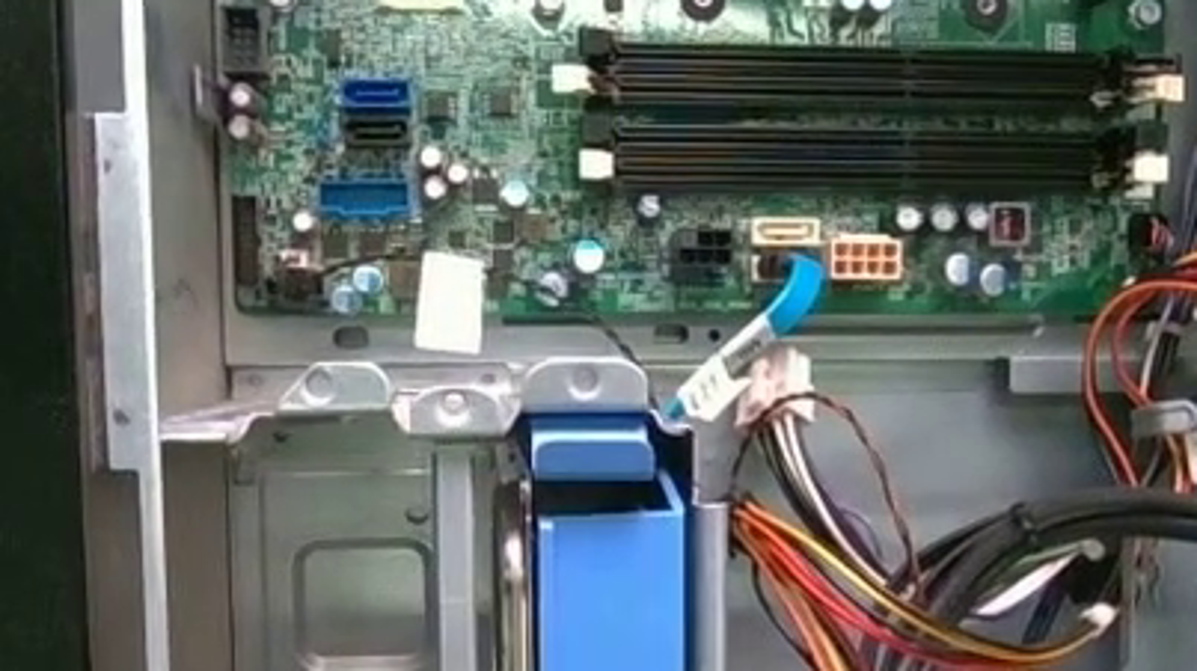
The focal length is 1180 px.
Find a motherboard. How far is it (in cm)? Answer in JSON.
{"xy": [610, 10], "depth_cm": 29.9}
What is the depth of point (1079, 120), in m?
0.31
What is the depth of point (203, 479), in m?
0.29
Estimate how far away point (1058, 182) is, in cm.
30.8
